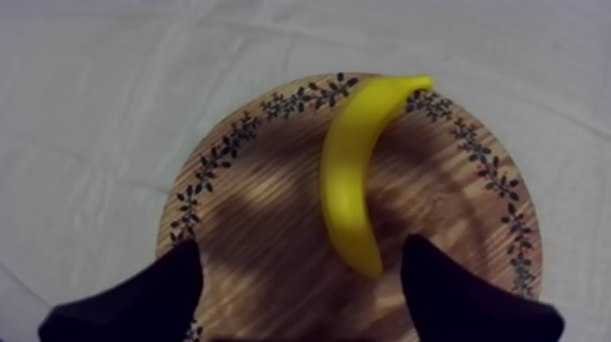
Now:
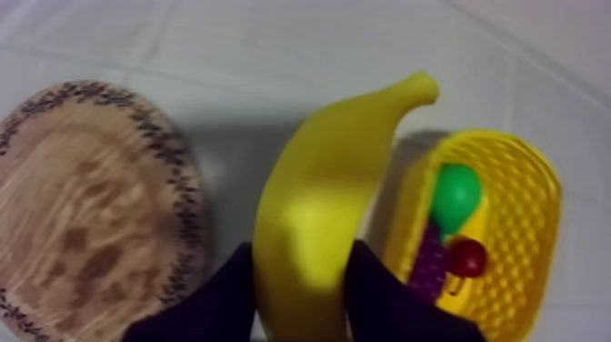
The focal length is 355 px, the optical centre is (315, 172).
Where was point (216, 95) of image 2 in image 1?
[539, 115]
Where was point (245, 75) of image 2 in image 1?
[563, 96]
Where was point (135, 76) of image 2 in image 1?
[441, 79]
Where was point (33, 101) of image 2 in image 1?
[284, 94]
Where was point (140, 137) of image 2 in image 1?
[465, 161]
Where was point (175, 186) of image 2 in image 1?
[509, 226]
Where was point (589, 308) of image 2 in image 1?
out of view
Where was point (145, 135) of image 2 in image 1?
[470, 157]
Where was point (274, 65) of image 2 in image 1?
[585, 87]
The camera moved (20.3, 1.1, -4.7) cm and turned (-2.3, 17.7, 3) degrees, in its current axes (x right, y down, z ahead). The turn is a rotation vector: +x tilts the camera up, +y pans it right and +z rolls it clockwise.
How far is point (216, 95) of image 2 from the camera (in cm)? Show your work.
Match in image 1: (539, 115)
Lens distortion: too large to triangulate
Depth ≈ 34.6 cm
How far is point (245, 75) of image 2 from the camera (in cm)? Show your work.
Match in image 1: (563, 96)
Lens distortion: too large to triangulate
Depth ≈ 35.4 cm
